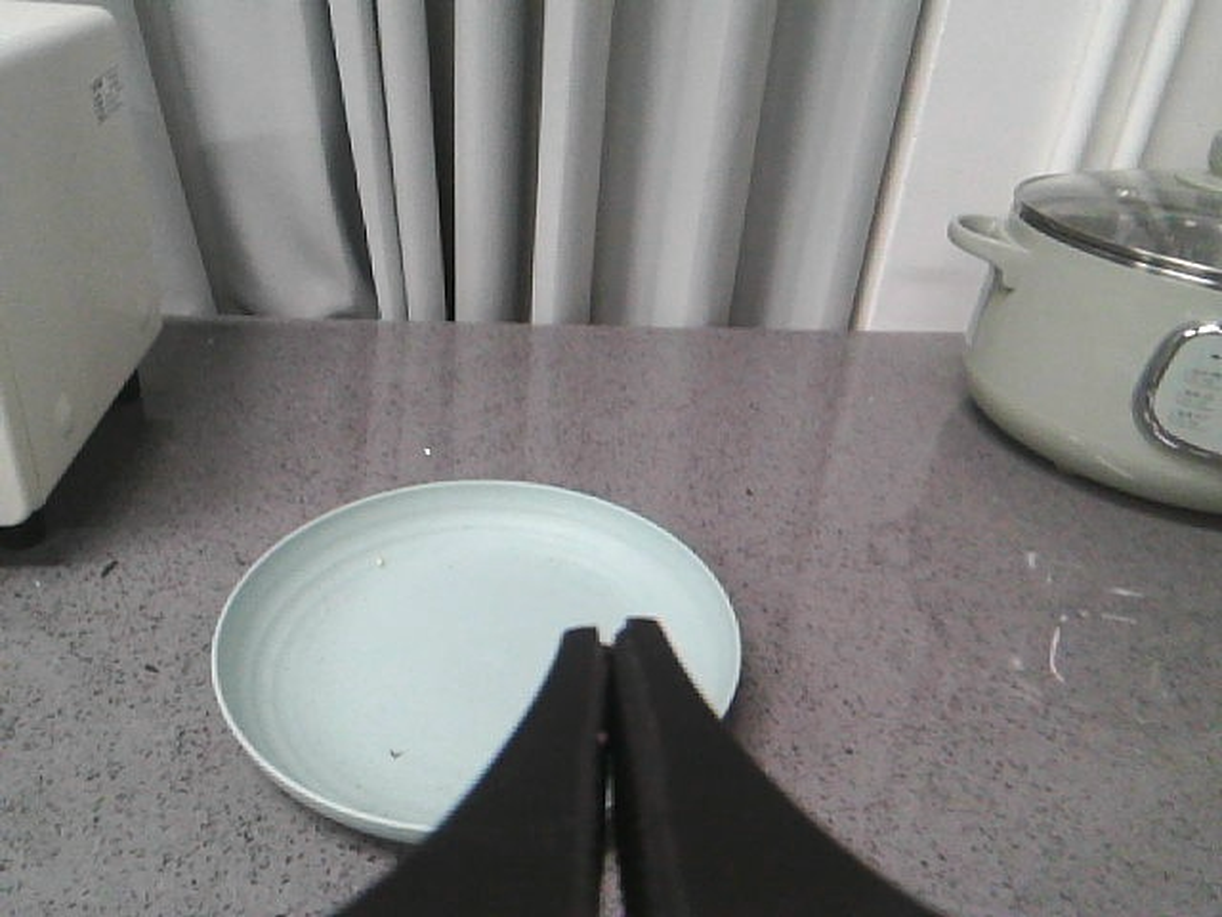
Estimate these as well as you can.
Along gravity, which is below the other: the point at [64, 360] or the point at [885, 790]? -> The point at [885, 790].
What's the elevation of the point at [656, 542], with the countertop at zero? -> About 2.5 cm.
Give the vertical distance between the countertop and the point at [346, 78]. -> About 16.6 cm.
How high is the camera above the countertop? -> About 26.9 cm.
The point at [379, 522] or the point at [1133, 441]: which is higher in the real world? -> The point at [1133, 441].
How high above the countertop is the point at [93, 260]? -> About 10.8 cm.
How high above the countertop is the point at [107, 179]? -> About 13.7 cm.
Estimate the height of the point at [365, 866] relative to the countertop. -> About 0.0 cm.
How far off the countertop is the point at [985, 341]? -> About 6.1 cm.
